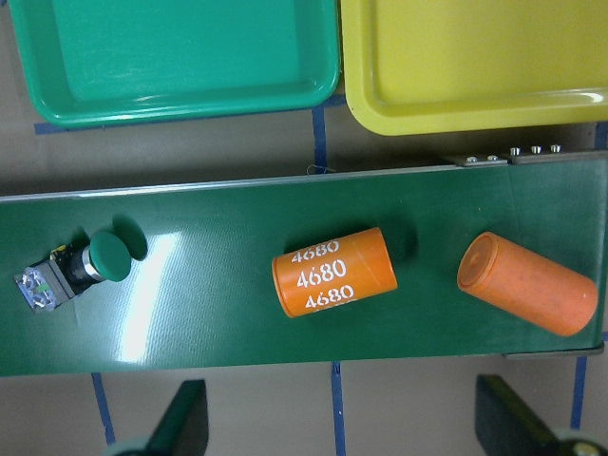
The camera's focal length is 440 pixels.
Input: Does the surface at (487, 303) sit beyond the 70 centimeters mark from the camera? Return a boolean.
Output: false
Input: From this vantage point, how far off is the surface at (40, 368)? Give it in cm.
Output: 36.8 centimeters
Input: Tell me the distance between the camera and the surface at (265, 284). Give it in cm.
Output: 34.4 centimeters
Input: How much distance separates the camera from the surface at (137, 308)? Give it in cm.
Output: 35.4 centimeters
